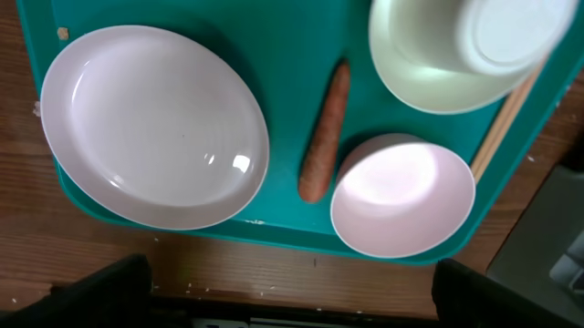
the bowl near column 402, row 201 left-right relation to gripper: right
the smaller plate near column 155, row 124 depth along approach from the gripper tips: 17 centimetres
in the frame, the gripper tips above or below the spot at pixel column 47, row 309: above
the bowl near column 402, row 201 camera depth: 30 centimetres
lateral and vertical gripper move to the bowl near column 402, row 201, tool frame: 11 centimetres to the right, 9 centimetres down
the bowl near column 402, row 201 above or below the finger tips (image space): above
